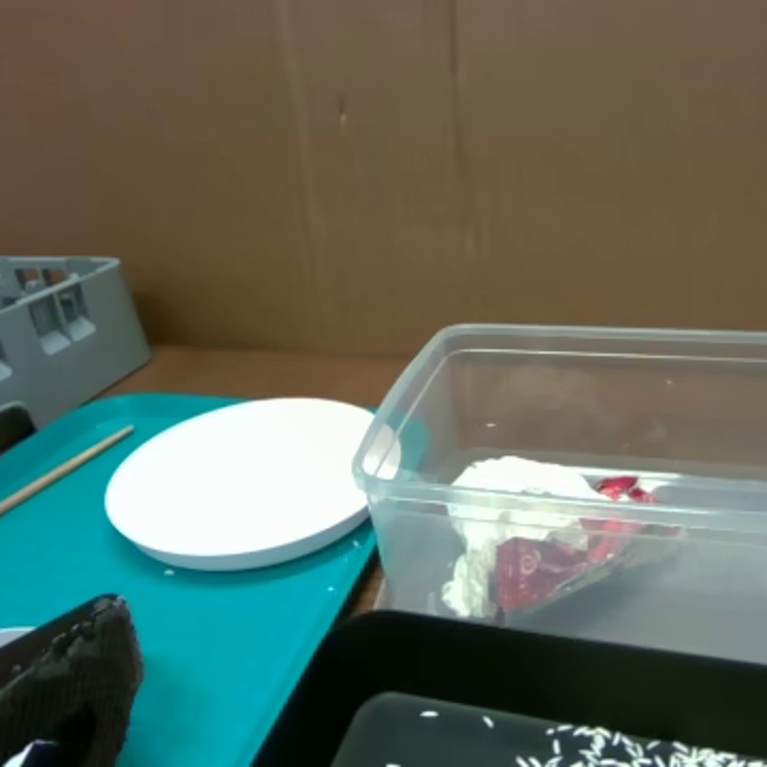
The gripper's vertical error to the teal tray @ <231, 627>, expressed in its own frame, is 0.190 meters down.
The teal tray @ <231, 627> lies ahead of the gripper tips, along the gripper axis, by 0.195 meters.
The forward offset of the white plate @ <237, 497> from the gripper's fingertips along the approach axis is 0.303 meters.
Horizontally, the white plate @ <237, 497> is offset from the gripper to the left.
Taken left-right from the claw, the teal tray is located 0.121 meters to the left.
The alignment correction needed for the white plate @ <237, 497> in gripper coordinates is 0.149 meters to the left and 0.184 meters down.
